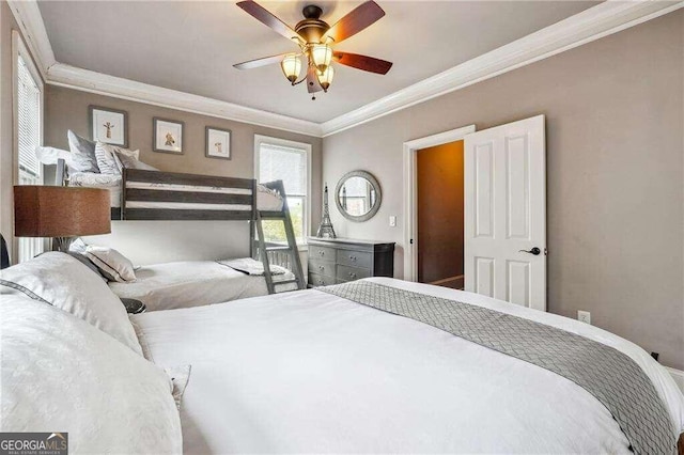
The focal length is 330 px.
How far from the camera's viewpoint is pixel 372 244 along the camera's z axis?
3748 millimetres

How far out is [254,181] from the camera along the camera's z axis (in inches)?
127

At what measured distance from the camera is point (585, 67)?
7.98ft

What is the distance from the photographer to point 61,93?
3.19m

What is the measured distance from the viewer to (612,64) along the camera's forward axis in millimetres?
2305

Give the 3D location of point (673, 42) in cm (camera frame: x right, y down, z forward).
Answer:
(208, -116, 206)

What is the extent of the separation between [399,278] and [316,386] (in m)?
3.07

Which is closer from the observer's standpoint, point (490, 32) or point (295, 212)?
point (490, 32)

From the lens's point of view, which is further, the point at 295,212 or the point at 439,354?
the point at 295,212

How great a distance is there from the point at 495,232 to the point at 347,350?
228cm

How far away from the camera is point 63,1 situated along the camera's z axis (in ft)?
7.11

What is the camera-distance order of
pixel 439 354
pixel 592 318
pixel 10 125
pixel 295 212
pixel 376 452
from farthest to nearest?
pixel 295 212 > pixel 592 318 > pixel 10 125 > pixel 439 354 > pixel 376 452

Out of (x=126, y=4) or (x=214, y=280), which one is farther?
(x=214, y=280)

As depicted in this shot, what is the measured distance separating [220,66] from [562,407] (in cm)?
344

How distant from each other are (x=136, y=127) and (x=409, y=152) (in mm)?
3043

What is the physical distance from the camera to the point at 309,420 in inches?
29.5

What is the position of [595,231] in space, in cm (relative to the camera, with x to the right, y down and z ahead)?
(186, 3, 241)

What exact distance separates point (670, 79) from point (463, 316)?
6.93 ft

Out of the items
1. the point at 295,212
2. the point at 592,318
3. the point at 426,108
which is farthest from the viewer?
the point at 295,212

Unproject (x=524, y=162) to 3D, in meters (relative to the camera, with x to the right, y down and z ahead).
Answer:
(1.50, -0.53, 2.71)

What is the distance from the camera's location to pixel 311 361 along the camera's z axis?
1042 millimetres

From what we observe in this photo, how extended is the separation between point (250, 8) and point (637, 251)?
9.42 ft

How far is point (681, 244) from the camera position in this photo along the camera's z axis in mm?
2041
